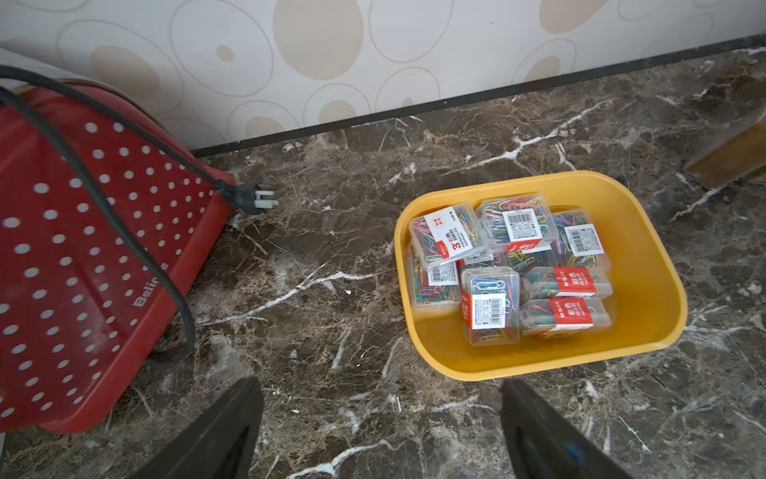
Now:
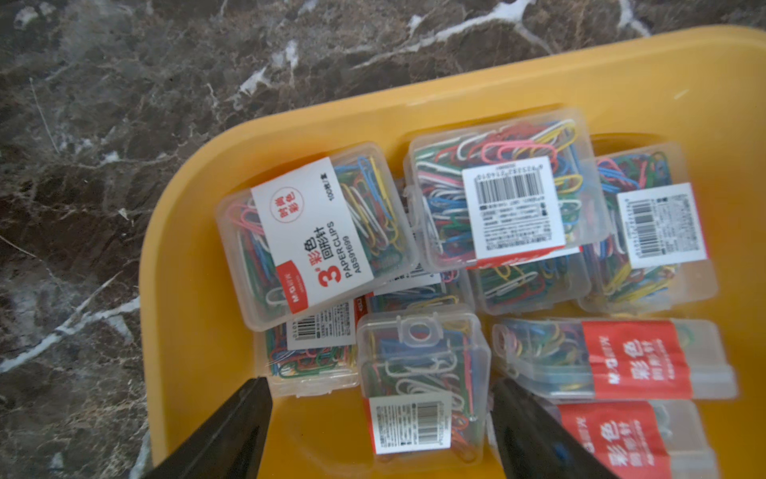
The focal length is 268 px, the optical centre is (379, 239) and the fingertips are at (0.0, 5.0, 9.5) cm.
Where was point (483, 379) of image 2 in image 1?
[516, 292]
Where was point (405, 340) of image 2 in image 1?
[483, 276]
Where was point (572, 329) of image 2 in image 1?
[549, 269]
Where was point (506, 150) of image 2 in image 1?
[517, 206]
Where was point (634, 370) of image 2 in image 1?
[573, 281]
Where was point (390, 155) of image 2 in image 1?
[474, 206]
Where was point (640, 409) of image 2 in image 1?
[579, 299]
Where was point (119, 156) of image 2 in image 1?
[330, 207]
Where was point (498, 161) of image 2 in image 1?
[514, 209]
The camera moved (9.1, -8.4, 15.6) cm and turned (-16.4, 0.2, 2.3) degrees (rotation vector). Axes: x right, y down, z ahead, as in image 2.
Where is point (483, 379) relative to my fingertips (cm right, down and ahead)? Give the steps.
In image 1: (516, 292)
Lens distortion: small
Without the rotation = (516, 292) rotated by (16.4, -0.2, -2.3) degrees = (514, 209)
Parallax in y = 209 - 379 = -170 px
Pixels from centre = 209 - 239 = -30 px
Depth = (focal length * move down - pixels from centre * move ahead) / parallax = (268 * (-8.4) - (-30) * 15.6) / (-170) = (-2251.2 - (-468)) / (-170) = -1783.2 / (-170) = 10.5 cm
Right of the camera: about 4.1 cm
Down from the camera: about 5.1 cm
Offset = (right, down, depth) - fingertips = (4.1, 5.1, 10.5) - (0.0, 5.0, 9.5) = (4.1, 0.1, 1.0) cm
Between the fingers? maybe
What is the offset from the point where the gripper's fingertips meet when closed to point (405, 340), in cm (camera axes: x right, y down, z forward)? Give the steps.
In image 1: (483, 276)
Lens distortion: small
Without the rotation = (483, 276) rotated by (16.4, -0.2, -2.3) degrees = (482, 195)
Parallax in y = 195 - 340 = -145 px
Pixels from centre = 195 - 239 = -44 px
Depth = (focal length * move down - pixels from centre * move ahead) / parallax = (268 * (-8.4) - (-44) * 15.6) / (-145) = (-2251.2 - (-686.4)) / (-145) = -1564.8 / (-145) = 10.8 cm
Right of the camera: about 1.0 cm
Down from the camera: about 3.8 cm
Offset = (right, down, depth) - fingertips = (1.0, 3.8, 10.8) - (0.0, 5.0, 9.5) = (1.0, -1.2, 1.3) cm
Between the fingers? no
